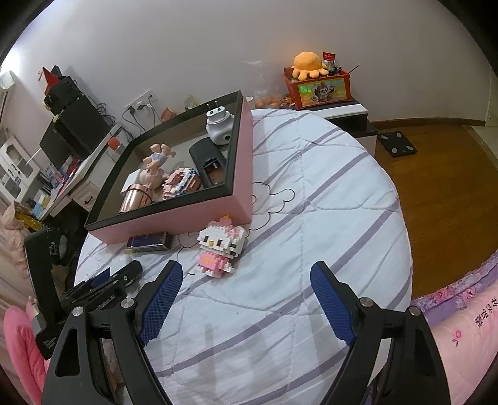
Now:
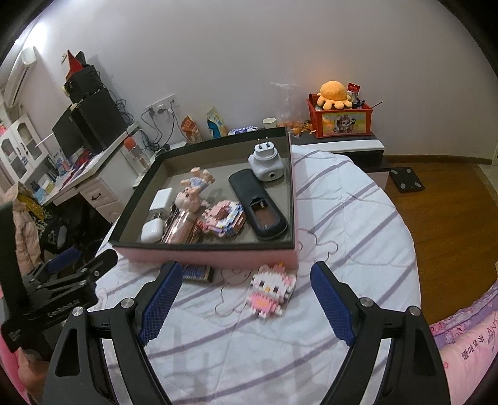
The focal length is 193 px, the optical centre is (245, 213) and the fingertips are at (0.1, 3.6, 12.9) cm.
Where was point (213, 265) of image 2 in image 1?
[169, 230]
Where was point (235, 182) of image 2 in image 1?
[193, 151]
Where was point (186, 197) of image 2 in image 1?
[147, 172]
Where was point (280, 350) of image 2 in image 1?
[233, 315]
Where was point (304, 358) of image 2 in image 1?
[259, 325]
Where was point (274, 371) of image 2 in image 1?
[227, 341]
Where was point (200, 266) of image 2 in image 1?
[159, 233]
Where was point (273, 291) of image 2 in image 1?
[217, 245]
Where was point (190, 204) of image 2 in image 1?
[152, 178]
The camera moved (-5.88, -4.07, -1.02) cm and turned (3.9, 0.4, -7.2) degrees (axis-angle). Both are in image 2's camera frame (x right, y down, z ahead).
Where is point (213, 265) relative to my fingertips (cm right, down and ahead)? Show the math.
Match in image 1: (169, 230)
Lens distortion: too large to triangulate
Depth by eye ≈ 23.1 cm
Right of the camera ≈ -3.9 cm
Down from the camera ≈ 6.4 cm
Offset = (right, down, depth) - fingertips = (-3.9, 6.4, 23.1) - (0.1, 3.6, 12.9) = (-4.0, 2.8, 10.2) cm
Between the fingers? no
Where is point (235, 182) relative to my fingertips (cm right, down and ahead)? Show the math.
Match in image 1: (193, 151)
Lens distortion: too large to triangulate
Depth by eye ≈ 31.6 cm
Right of the camera = (x - centre x) * depth / focal length = (235 - 245) * 31.6 / 193 = -1.6 cm
Down from the camera = (y - centre y) * depth / focal length = (182 - 213) * 31.6 / 193 = -5.1 cm
Offset = (right, down, depth) - fingertips = (-1.6, -5.1, 31.6) - (0.1, 3.6, 12.9) = (-1.7, -8.7, 18.7) cm
Between the fingers? no
